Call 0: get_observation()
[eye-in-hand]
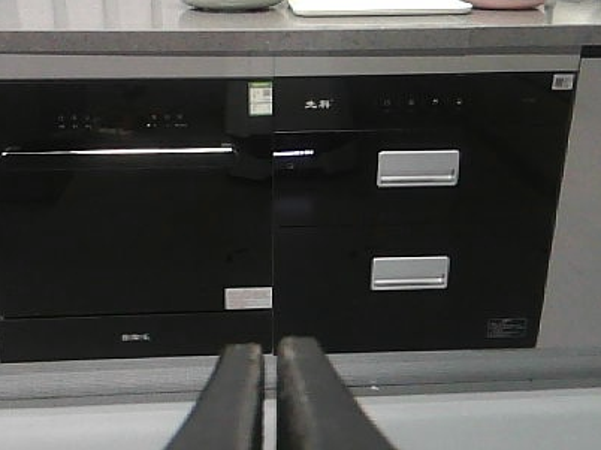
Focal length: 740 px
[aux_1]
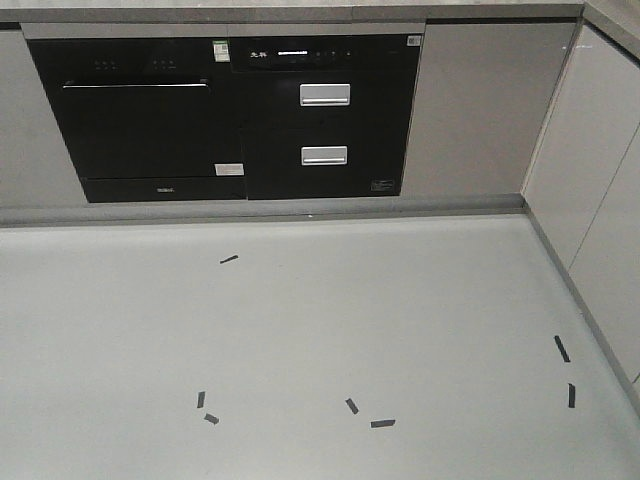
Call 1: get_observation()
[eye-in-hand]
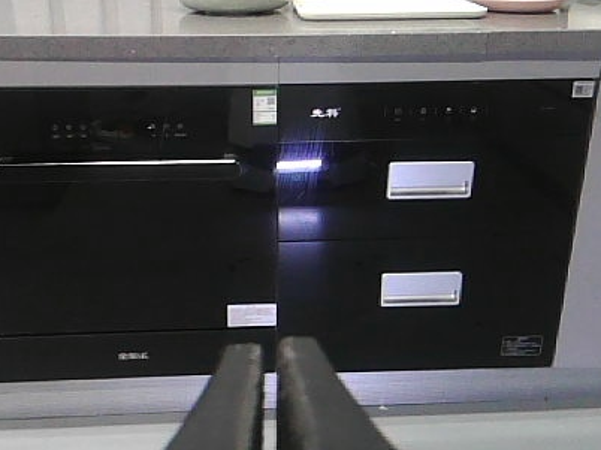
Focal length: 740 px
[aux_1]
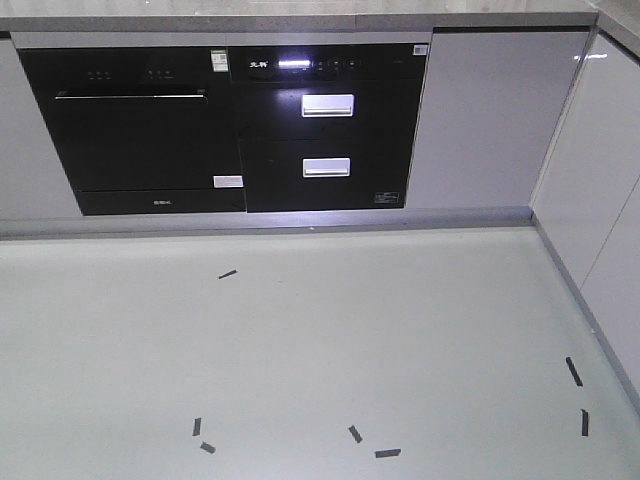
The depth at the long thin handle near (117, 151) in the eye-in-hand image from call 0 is 1.41 m.
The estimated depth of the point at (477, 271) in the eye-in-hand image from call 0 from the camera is 1.61 m.
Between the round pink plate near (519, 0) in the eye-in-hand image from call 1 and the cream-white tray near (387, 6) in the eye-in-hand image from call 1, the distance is 0.26 m.
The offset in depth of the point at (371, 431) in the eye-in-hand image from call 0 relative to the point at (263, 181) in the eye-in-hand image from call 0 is -1.39 m.
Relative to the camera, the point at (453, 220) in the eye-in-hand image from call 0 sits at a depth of 1.56 m.
